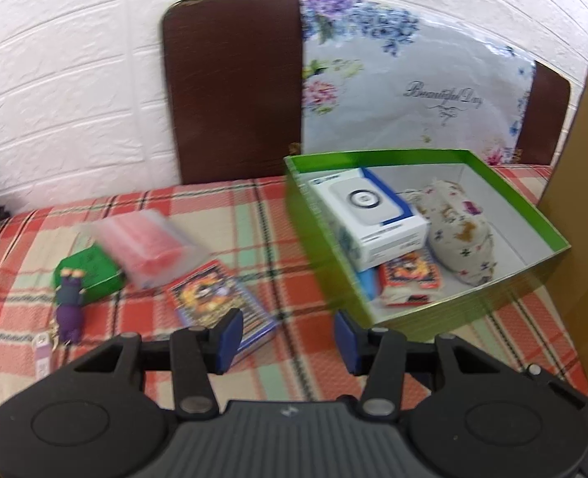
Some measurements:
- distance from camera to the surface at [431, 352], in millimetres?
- Estimated at 85 mm.
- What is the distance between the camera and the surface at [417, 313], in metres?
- Approximately 0.184 m.
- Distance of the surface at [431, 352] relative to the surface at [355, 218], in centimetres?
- That's roughly 19.3 cm.
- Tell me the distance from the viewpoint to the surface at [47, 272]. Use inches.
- I'd estimate 10.2 in.
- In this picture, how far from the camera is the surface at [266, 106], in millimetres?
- I'd say 359 mm.
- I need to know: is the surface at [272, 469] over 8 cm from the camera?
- no
